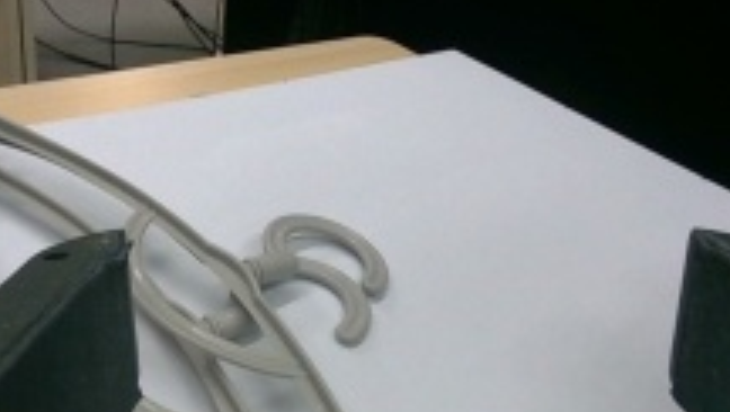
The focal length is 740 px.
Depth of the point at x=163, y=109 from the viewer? 482 mm
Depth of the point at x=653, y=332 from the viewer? 382 mm
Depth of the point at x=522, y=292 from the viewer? 390 mm
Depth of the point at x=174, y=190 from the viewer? 404 mm
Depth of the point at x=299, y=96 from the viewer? 540 mm
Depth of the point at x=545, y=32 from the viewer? 1113 mm
